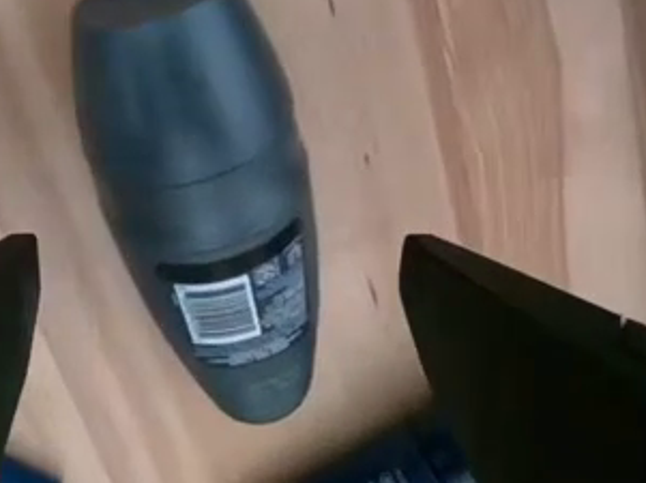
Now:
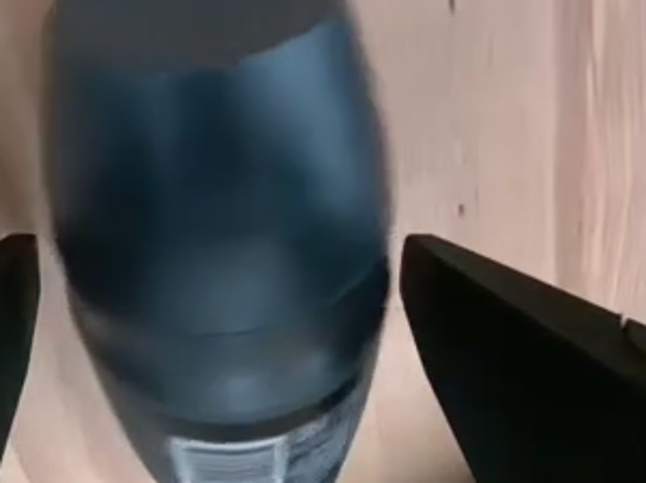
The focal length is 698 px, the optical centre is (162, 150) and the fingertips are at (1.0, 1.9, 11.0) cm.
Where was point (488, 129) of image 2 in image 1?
[376, 98]
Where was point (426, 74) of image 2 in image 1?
[321, 58]
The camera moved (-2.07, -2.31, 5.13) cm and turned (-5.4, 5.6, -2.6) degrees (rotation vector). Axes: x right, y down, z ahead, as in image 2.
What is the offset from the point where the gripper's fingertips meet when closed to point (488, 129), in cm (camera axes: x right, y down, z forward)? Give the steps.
Same point in image 1: (376, 98)
Lens distortion: small
With the camera's turn undone = (376, 98) rotated by (5.4, -5.6, 2.6) degrees = (309, 41)
Parallax in x = 309 - 488 = -179 px
Pixels from centre = 309 - 162 = 147 px
Depth = (focal length * move right - pixels from centre * move ahead) / parallax = (698 * (-2.07) - 147 * 5.13) / (-179) = (-1444.86 - 754.11) / (-179) = -2198.97 / (-179) = 12.3 cm
Right of the camera = (x - centre x) * depth / focal length = (488 - 162) * 12.3 / 698 = 5.7 cm
Down from the camera = (y - centre y) * depth / focal length = (129 - 150) * 12.3 / 698 = -0.4 cm
Offset = (right, down, depth) - fingertips = (5.7, -0.4, 12.3) - (1.0, 1.9, 11.0) = (4.7, -2.3, 1.3) cm
Between the fingers? no
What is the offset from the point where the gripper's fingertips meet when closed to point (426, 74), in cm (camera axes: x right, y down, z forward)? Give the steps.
Same point in image 1: (321, 58)
Lens distortion: small
With the camera's turn undone = (321, 58) rotated by (5.4, -5.6, 2.6) degrees = (258, -2)
Parallax in x = 258 - 426 = -168 px
Pixels from centre = 258 - 162 = 96 px
Depth = (focal length * move right - pixels from centre * move ahead) / parallax = (698 * (-2.07) - 96 * 5.13) / (-168) = (-1444.86 - 492.48) / (-168) = -1937.34 / (-168) = 11.5 cm
Right of the camera = (x - centre x) * depth / focal length = (426 - 162) * 11.5 / 698 = 4.3 cm
Down from the camera = (y - centre y) * depth / focal length = (74 - 150) * 11.5 / 698 = -1.3 cm
Offset = (right, down, depth) - fingertips = (4.3, -1.3, 11.5) - (1.0, 1.9, 11.0) = (3.3, -3.2, 0.5) cm
Between the fingers? no
